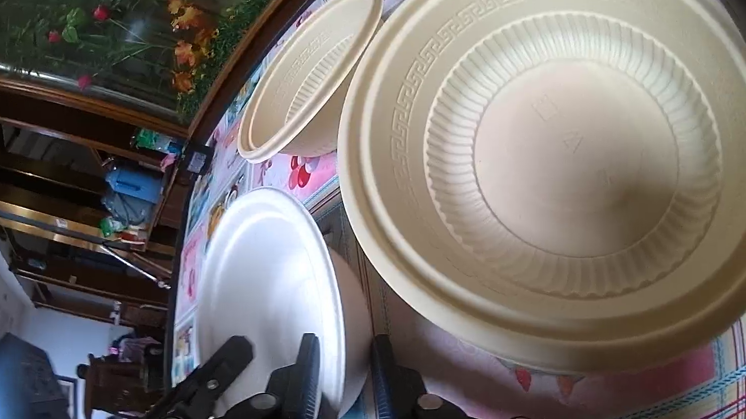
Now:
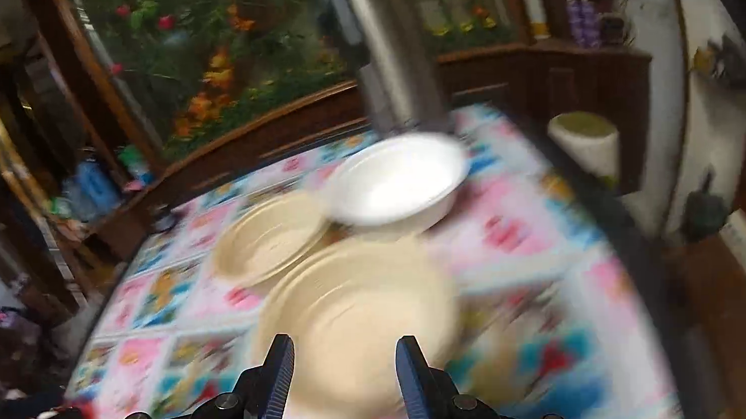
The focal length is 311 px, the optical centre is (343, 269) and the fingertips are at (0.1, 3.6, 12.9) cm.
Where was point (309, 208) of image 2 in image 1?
out of view
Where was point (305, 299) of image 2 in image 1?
[414, 95]
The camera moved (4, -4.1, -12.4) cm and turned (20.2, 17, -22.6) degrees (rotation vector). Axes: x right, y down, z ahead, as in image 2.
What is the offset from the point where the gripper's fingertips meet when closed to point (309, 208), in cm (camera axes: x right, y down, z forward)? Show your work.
Same point in image 1: out of view, so can't triangulate
Depth by eye: about 35.1 cm
Right of the camera: about -4.0 cm
Down from the camera: about -7.1 cm
From the fingertips = (right, down, depth) - fingertips = (-4.0, -7.1, 35.1) - (0.1, 3.6, 12.9) = (-4.1, -10.7, 22.2) cm
If I closed now, would that point be between the fingertips? no
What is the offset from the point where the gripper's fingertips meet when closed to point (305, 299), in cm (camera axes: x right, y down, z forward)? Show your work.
Same point in image 1: (414, 95)
Lens distortion: too large to triangulate
Depth by eye: about 25.2 cm
Right of the camera = (x - centre x) * depth / focal length = (305 - 343) * 25.2 / 311 = -3.1 cm
Down from the camera = (y - centre y) * depth / focal length = (299 - 269) * 25.2 / 311 = 2.4 cm
From the fingertips = (right, down, depth) - fingertips = (-3.1, 2.4, 25.2) - (0.1, 3.6, 12.9) = (-3.2, -1.2, 12.3) cm
If I closed now, would that point be between the fingertips? no
